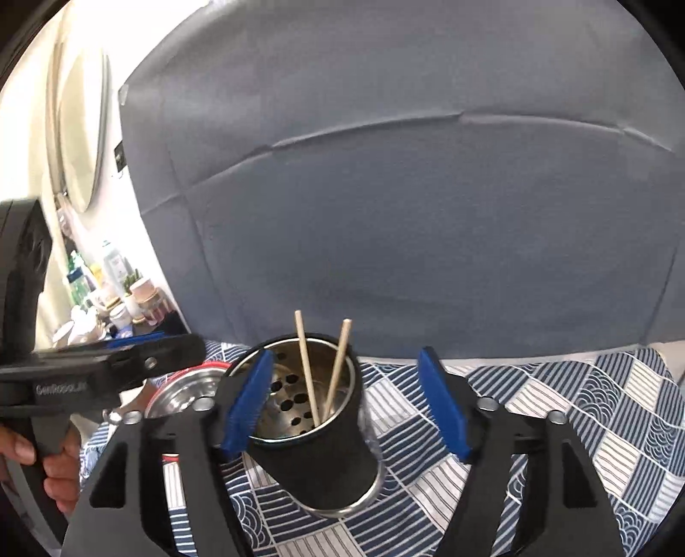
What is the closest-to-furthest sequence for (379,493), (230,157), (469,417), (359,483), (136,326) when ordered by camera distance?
(469,417), (359,483), (379,493), (230,157), (136,326)

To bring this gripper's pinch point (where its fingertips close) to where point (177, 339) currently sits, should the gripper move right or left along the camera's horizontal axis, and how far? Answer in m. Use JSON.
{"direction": "left", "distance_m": 0.090}

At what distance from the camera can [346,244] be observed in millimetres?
309

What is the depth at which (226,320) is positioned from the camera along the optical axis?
1.544 ft

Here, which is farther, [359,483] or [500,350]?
[500,350]

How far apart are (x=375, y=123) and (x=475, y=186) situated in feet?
0.39

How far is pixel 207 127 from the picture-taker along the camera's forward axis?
0.931 ft

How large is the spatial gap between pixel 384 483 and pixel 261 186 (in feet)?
1.22

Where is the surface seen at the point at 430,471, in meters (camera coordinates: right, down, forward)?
(0.093, 0.197, 0.217)

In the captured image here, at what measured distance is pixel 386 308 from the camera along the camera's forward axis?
336 millimetres

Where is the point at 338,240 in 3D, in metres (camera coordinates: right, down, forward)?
(-0.004, -0.053, 0.309)

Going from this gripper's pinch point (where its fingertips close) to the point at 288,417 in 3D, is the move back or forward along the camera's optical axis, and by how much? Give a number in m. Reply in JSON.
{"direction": "forward", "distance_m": 0.071}

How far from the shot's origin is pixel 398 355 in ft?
1.23

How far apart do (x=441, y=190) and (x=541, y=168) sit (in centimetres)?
11.5

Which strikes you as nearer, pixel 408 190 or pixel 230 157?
pixel 408 190

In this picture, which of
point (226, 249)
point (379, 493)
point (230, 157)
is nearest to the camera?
point (379, 493)

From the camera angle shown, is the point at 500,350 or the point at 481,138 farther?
the point at 500,350

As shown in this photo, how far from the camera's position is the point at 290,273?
359 mm

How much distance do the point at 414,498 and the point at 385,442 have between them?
0.08 m

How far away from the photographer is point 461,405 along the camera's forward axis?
2.99 inches

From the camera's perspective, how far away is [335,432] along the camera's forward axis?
0.454 feet

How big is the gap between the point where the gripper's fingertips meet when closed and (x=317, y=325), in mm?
268

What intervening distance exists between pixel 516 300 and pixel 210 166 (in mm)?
440

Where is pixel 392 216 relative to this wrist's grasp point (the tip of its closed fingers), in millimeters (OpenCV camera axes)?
(54, -110, 144)

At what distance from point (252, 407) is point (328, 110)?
0.898 feet

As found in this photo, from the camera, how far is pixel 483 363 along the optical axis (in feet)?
1.06

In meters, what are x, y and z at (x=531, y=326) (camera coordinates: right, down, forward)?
(0.247, 0.053, 0.277)
